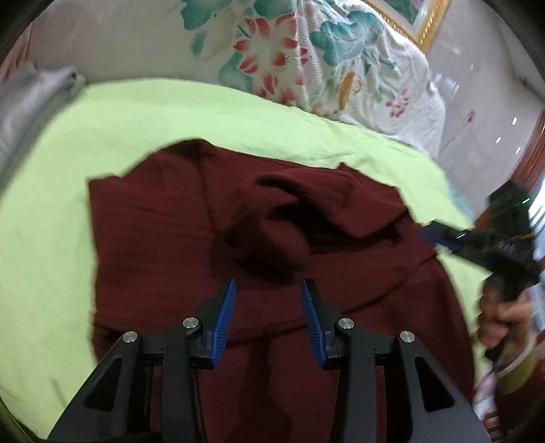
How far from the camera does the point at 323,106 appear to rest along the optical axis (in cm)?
46.9

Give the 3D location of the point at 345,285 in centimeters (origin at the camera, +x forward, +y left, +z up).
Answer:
(19.3, -7.6, -5.7)

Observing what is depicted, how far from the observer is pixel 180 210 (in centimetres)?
18.9

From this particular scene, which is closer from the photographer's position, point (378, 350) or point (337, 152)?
point (378, 350)

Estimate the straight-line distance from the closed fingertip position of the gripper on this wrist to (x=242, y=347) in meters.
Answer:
0.06

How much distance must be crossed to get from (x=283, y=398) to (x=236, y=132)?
13.49 inches

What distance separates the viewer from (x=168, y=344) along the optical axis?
0.203 feet

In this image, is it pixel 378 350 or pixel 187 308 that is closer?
pixel 378 350

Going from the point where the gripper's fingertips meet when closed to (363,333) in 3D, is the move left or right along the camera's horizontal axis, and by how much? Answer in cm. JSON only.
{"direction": "right", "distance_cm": 3.7}

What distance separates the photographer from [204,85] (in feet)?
1.13

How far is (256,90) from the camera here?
407 millimetres

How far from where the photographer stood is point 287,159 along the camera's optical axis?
328mm

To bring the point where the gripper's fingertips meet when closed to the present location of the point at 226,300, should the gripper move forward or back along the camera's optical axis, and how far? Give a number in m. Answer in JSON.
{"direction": "back", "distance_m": 0.033}

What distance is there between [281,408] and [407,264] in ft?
0.74

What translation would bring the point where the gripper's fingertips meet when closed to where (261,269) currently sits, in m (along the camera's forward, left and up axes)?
(0.050, 0.006, -0.001)

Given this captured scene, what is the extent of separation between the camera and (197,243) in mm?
175

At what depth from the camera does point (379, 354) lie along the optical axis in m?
0.06

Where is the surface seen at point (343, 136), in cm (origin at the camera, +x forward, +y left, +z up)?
(44.9, -18.0, 22.0)

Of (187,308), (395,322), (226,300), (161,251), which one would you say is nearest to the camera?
(226,300)

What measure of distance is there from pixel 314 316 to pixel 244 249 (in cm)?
9.6

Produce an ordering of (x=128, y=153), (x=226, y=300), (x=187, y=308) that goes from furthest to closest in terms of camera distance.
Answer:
1. (x=128, y=153)
2. (x=187, y=308)
3. (x=226, y=300)

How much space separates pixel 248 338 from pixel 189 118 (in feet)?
1.03

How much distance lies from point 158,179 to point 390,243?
29.6cm

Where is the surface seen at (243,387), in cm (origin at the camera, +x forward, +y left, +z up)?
(11.7, 1.8, -11.2)

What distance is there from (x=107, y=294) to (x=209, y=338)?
0.11 m

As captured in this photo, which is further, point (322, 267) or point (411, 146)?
point (411, 146)

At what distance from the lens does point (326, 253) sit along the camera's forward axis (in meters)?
0.21
